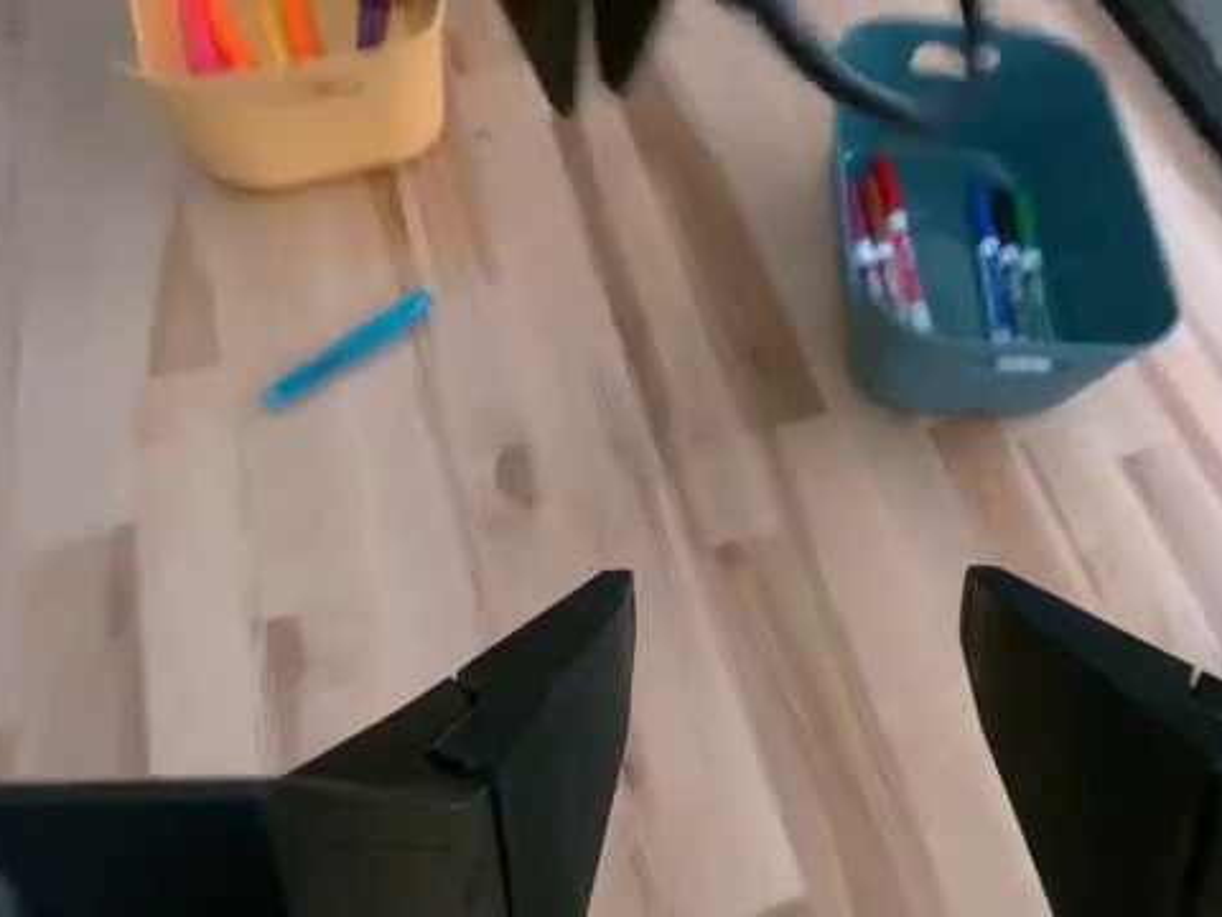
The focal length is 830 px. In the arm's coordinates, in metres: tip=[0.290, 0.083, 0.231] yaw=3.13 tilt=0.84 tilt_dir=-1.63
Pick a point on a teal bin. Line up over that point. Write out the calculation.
Teal bin: at (996, 205)
Spot straight below the gripper: (719, 792)
Error right in the picture ≈ 0.156 m
Error up in the picture ≈ 0.317 m
Picture right, in the arm's axes = (cos(yaw), sin(yaw)) = (cos(3.13), sin(3.13)) = (-1.000, 0.012)
Picture up, in the arm's axes = (-sin(yaw), cos(yaw)) = (-0.012, -1.000)
Move = error right * picture right + error up * picture up = 0.156 * (-1.000, 0.012) + 0.317 * (-0.012, -1.000) = (-0.160, -0.315) m
Goal = tip + move = (0.290, 0.083) + (-0.160, -0.315) = (0.130, -0.232) m
Distance to move = sqrt((-0.160)^2 + (-0.315)^2) = 0.353 m
Lined up before moving (within 0.02 m)? 0.353 >= 0.02, so no
